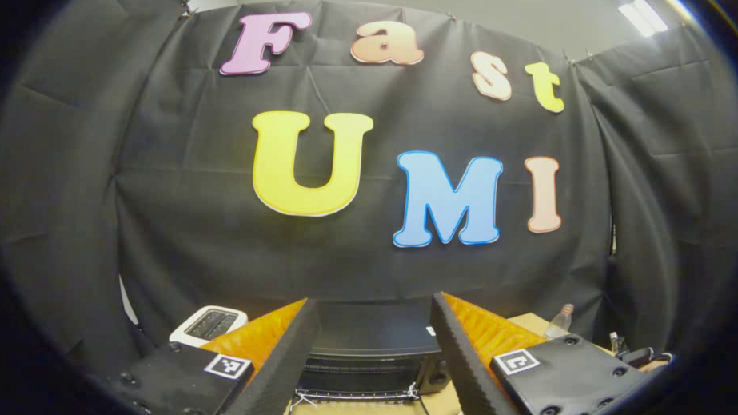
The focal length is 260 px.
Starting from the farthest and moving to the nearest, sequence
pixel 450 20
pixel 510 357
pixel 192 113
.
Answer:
pixel 450 20 > pixel 192 113 > pixel 510 357

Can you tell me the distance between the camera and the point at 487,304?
2.571 feet

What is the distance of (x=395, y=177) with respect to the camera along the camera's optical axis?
0.744 m

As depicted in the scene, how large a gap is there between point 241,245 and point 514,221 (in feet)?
2.912

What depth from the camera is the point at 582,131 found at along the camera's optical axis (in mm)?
813

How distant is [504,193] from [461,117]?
0.323 m

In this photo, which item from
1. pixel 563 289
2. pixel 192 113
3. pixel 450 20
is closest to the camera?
pixel 192 113

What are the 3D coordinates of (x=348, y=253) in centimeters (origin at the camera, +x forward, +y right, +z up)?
(72.1, -5.9, -14.9)

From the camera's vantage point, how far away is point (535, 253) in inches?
31.80

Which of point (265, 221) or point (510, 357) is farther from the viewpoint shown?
point (265, 221)

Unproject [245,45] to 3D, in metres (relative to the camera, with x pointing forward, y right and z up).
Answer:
(0.654, -0.445, 0.638)

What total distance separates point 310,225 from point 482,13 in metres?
1.332

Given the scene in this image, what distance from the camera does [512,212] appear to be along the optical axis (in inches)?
31.27

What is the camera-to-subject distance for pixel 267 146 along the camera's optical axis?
0.681m

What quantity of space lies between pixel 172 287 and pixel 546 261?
136.2cm

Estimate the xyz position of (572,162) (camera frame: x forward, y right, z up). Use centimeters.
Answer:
(82.4, 87.7, 19.3)

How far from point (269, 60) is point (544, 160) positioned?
3.536 ft

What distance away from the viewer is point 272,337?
0.334ft

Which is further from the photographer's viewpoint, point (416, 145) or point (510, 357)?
point (416, 145)

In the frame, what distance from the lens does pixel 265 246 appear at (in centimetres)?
68.3

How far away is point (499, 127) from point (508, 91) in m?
0.191

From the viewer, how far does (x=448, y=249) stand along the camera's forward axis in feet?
2.515

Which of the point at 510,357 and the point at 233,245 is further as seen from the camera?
the point at 233,245
